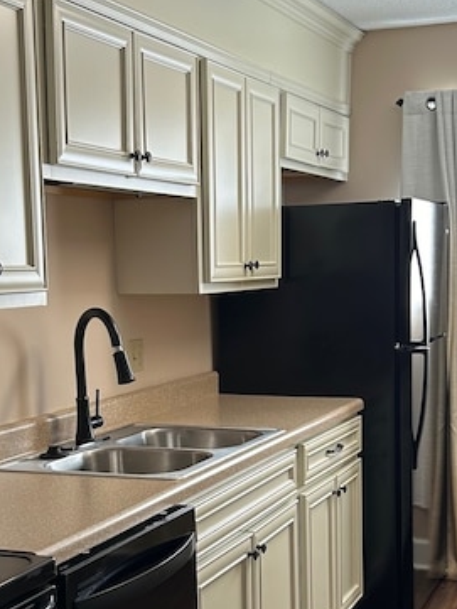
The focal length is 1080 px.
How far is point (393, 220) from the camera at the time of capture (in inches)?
159

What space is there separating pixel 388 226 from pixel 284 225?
0.43m

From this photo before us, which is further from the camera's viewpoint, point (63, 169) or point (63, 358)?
point (63, 358)

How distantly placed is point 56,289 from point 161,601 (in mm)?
1203

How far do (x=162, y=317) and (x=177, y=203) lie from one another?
583 mm

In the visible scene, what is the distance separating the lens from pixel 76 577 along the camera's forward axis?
6.71ft

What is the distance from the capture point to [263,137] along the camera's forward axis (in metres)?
3.95

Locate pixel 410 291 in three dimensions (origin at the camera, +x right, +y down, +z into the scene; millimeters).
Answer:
(680, -47, 4037)

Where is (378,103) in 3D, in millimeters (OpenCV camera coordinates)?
(677, -896, 4950)

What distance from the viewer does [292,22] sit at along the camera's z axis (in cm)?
427

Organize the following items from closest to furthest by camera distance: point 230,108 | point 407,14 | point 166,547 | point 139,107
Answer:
point 166,547
point 139,107
point 230,108
point 407,14

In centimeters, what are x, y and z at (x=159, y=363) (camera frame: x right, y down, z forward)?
(-25, 22, 389)

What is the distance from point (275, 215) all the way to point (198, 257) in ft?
2.28

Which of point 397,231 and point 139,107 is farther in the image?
point 397,231

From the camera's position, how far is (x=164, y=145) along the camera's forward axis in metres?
3.18

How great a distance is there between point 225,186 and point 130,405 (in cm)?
79

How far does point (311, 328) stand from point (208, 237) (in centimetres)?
87

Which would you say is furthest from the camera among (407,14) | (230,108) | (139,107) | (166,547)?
(407,14)

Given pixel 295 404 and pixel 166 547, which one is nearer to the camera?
pixel 166 547

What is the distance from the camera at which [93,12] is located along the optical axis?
2827mm

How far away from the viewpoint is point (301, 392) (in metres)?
4.23

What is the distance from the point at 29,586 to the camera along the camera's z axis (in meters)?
1.88

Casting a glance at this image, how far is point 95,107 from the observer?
9.22 ft
